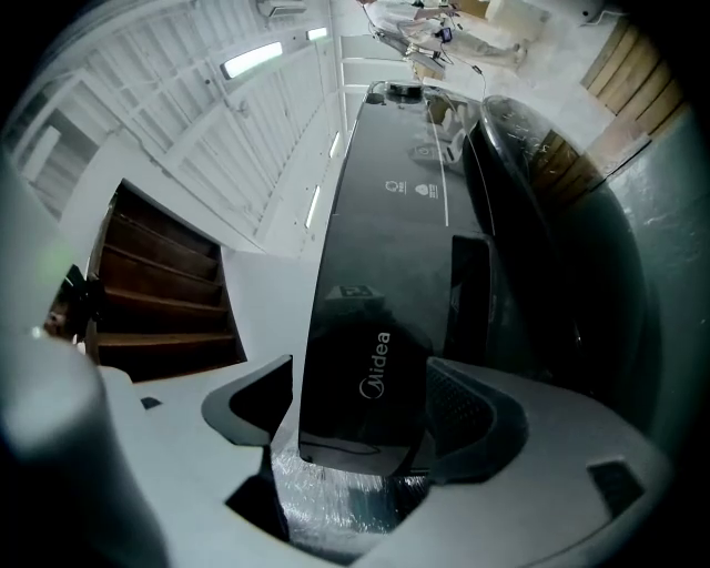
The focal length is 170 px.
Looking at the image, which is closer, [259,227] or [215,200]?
[215,200]

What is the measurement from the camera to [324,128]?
11.922 ft

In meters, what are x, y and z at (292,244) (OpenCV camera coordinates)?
(-1.439, -0.798, 3.569)

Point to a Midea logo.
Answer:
[374,383]

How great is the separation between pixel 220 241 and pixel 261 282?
25.24 inches

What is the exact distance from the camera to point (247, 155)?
5.670 feet

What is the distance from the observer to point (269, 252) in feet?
8.32

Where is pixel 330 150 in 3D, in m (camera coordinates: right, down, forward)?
(-0.801, -3.886, 4.258)

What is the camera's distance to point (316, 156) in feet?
12.31

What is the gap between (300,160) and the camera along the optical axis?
303.5cm

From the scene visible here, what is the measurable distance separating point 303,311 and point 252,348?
2.000 ft

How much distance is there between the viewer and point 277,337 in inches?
55.53

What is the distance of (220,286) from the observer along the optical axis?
55.94 inches

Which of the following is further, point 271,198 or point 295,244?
point 295,244

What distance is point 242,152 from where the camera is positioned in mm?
1611

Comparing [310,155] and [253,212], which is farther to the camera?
[310,155]

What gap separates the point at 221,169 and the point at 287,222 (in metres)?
1.78

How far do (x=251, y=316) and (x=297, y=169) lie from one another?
10.308ft
